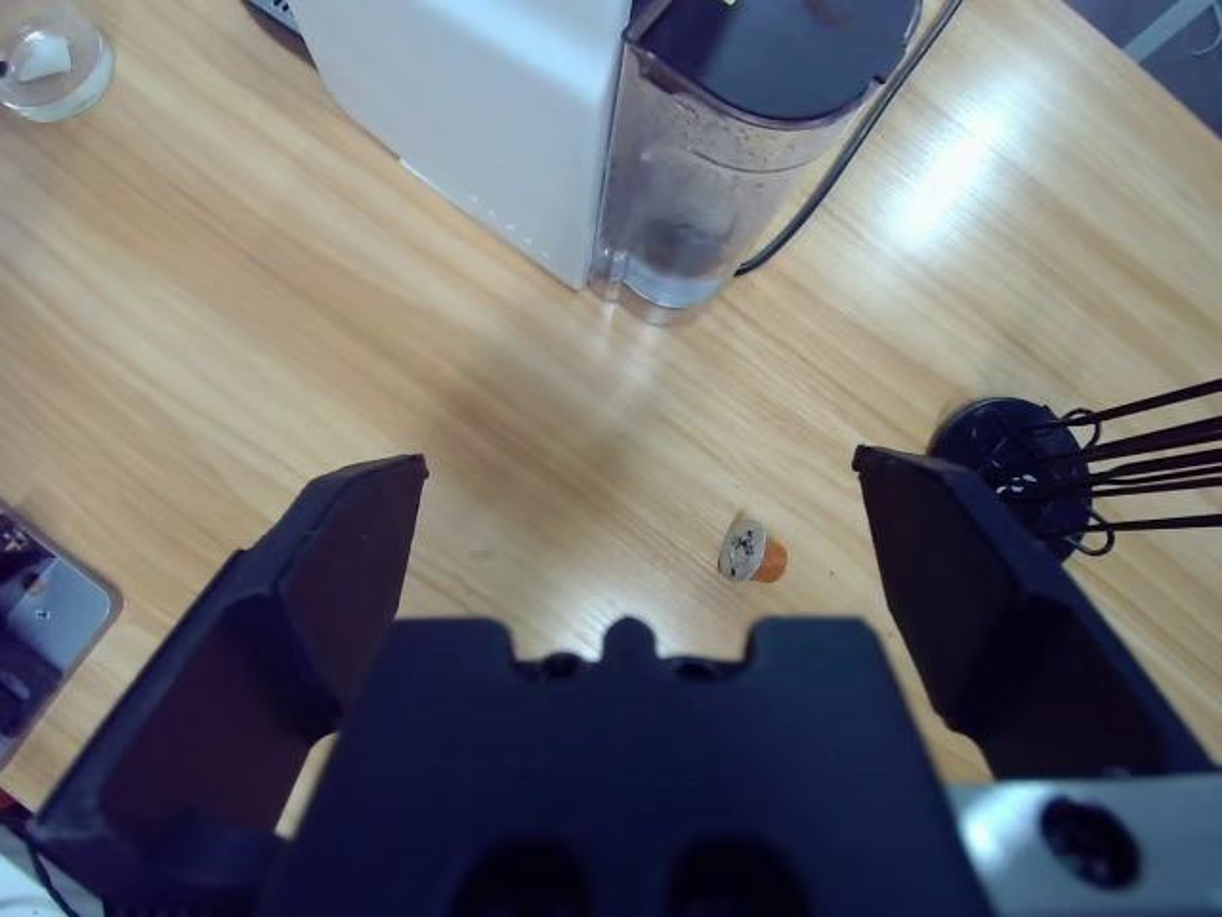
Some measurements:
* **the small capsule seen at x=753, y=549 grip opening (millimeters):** 38
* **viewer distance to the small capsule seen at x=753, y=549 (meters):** 0.32
